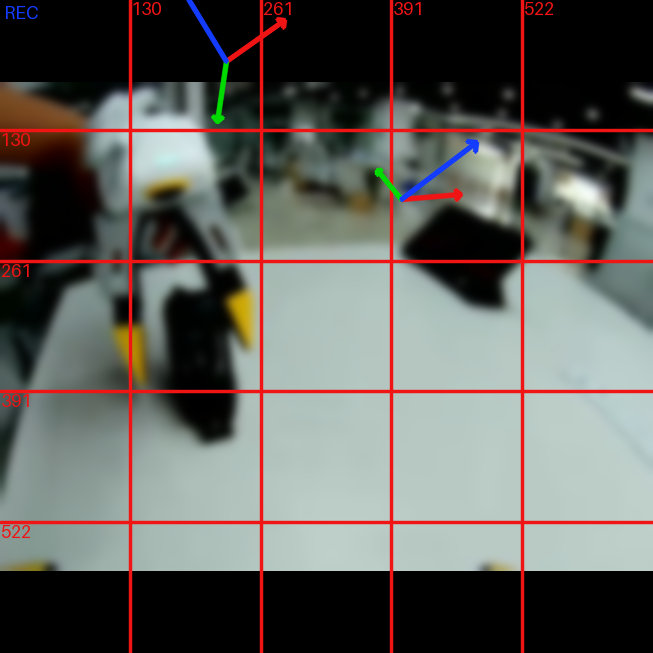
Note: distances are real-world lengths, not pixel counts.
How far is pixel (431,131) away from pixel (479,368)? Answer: Taking depth into account, pixel (431,131) and pixel (479,368) are 611.2 centimetres apart.
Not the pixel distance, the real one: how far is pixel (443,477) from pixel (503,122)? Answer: Pixel (503,122) lies at a distance from pixel (443,477) of about 670.7 centimetres.
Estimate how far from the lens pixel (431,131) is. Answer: The z-distance from the camera to pixel (431,131) is 523.6 centimetres.
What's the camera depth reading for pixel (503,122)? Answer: The z-distance from the camera to pixel (503,122) is 497.8 centimetres.
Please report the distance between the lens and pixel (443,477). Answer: The picture puts pixel (443,477) at a depth of 23.2 centimetres.
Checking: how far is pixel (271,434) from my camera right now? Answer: Pixel (271,434) has a depth from the camera of 25.2 centimetres.
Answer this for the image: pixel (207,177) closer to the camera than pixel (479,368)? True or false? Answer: true
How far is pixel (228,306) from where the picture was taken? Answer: Pixel (228,306) lies at roughly 26.9 centimetres from the camera.
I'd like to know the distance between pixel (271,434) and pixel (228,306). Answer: The segment joining pixel (271,434) and pixel (228,306) has a length of 10.1 centimetres.
